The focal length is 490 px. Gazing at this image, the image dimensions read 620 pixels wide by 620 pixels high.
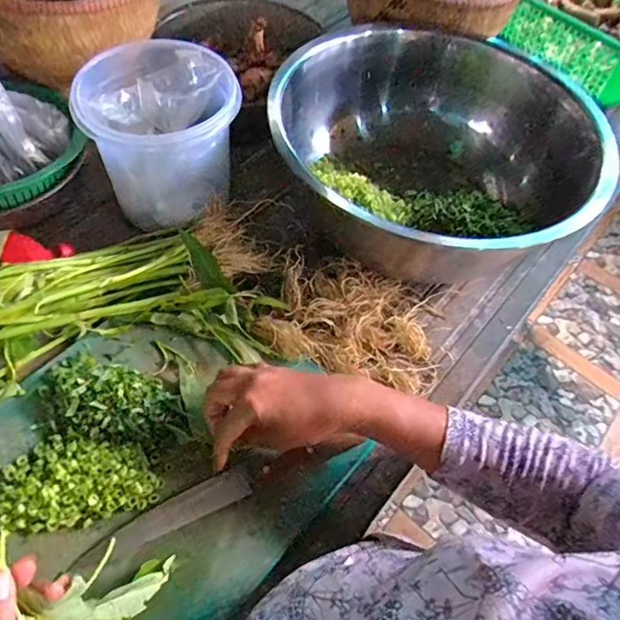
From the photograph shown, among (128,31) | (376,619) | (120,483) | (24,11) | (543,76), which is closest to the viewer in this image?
(376,619)

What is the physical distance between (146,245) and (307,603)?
393 millimetres

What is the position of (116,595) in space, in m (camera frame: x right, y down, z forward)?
(-0.136, 0.200, 0.340)

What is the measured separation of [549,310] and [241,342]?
1.489m

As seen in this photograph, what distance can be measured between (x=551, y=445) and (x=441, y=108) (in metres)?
0.465

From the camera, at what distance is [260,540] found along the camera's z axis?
433mm

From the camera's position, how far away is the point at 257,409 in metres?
0.403

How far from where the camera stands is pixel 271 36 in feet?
2.388

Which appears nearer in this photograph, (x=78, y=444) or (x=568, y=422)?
(x=78, y=444)

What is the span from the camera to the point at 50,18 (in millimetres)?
501

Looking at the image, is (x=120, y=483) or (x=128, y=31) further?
(x=128, y=31)

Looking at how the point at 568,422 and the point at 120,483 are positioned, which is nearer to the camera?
the point at 120,483

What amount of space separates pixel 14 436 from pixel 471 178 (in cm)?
63.5

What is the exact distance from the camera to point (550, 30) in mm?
820

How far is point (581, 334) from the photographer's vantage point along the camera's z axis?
1.685 m

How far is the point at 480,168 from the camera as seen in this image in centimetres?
68.4

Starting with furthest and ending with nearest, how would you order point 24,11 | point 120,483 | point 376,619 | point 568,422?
point 568,422 > point 24,11 > point 120,483 > point 376,619

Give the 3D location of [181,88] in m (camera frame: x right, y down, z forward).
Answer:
(-0.146, -0.250, 0.538)

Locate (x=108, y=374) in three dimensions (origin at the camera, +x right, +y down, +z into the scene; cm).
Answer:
(-19.7, 6.2, 46.6)

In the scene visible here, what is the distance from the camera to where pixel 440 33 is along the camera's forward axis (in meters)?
0.618

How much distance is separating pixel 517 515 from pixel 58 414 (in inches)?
16.30

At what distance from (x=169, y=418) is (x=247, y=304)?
0.149 metres

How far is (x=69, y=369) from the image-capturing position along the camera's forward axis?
1.583 ft
